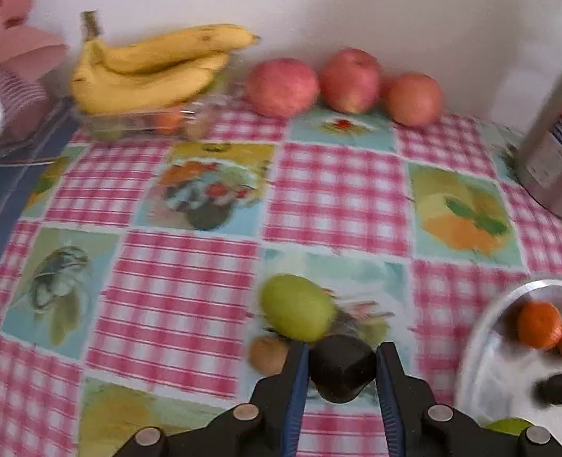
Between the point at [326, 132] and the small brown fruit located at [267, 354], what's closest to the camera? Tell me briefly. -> The small brown fruit located at [267, 354] is closer to the camera.
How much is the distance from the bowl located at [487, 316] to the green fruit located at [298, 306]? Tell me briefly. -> That's roughly 5.2 in.
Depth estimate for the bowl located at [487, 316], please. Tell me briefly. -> It's 7.4 in away.
